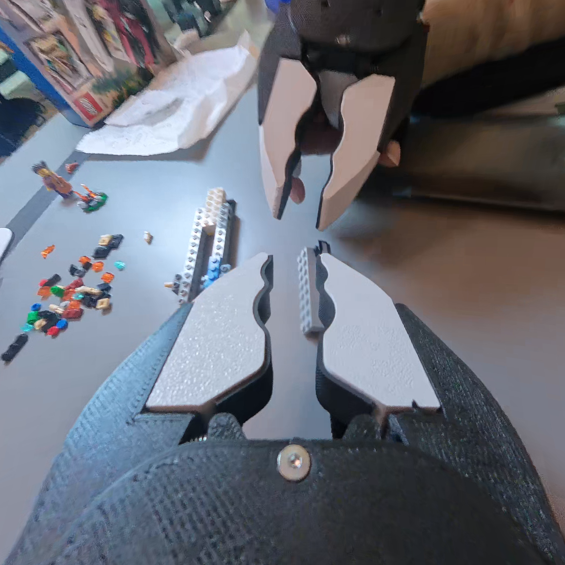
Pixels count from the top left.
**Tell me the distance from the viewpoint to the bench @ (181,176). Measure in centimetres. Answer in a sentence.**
The bench @ (181,176) appears at a camera distance of 32.4 cm.

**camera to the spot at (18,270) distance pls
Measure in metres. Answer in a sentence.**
Measured from the camera, the spot at (18,270) is 0.306 m away.

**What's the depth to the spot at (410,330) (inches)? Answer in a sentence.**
Measured from the camera, the spot at (410,330) is 3.2 in away.

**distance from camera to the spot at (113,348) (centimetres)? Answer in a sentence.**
From the lens, the spot at (113,348) is about 22.1 cm away.

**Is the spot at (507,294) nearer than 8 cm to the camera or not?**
no

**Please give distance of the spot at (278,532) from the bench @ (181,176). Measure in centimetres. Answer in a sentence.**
Taking depth into account, the spot at (278,532) and the bench @ (181,176) are 34.6 cm apart.

